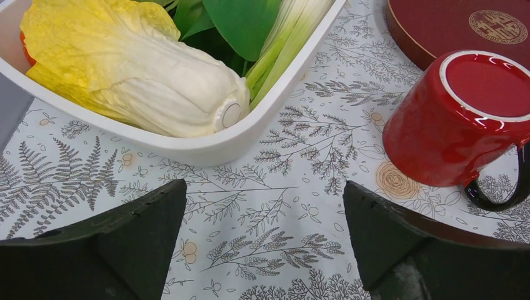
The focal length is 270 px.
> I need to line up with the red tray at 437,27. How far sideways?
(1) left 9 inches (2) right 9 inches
2
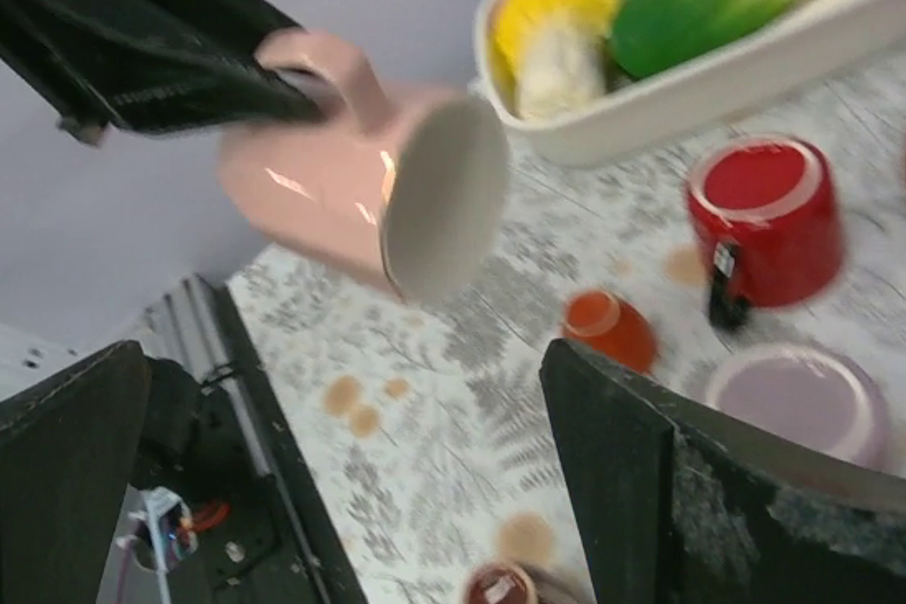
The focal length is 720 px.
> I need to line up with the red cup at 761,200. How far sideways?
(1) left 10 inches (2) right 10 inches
2
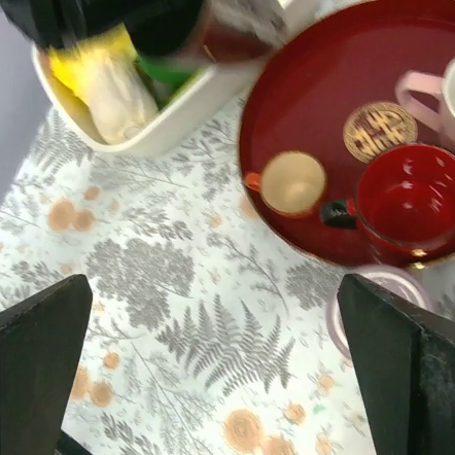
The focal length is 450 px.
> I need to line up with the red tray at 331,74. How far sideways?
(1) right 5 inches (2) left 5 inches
1
